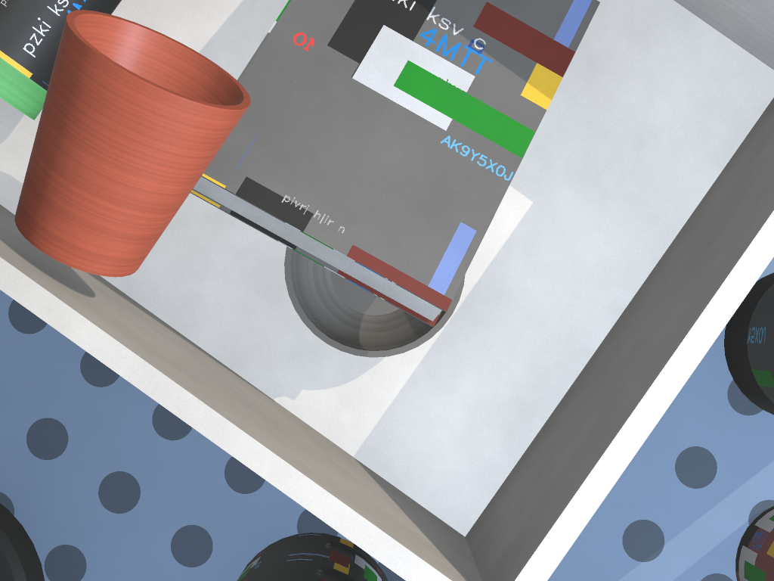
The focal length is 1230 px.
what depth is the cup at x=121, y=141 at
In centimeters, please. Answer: approximately 45.3 centimetres
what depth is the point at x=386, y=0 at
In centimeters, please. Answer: approximately 56.7 centimetres
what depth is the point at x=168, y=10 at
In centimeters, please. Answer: approximately 62.1 centimetres
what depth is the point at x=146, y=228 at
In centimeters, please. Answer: approximately 48.1 centimetres
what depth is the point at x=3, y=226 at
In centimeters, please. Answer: approximately 54.0 centimetres
